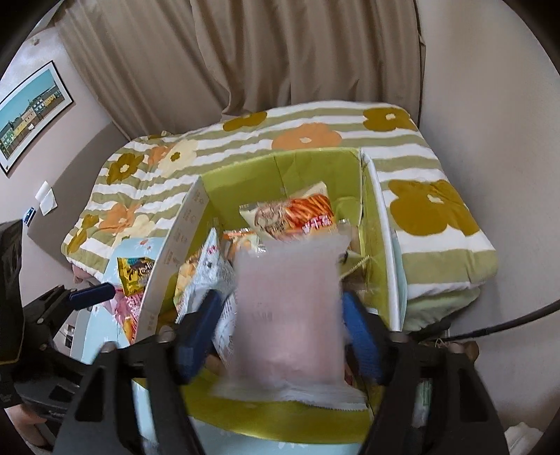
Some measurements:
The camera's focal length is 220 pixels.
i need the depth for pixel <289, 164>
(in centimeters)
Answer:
about 29.0 centimeters
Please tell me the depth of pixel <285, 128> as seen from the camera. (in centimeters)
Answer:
about 88.1 centimeters
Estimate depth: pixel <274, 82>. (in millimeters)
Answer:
about 1041 millimeters
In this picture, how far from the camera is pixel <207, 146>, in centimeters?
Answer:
about 99.1 centimeters
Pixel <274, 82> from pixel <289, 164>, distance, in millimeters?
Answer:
about 1121 millimeters
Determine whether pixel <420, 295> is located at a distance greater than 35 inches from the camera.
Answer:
no
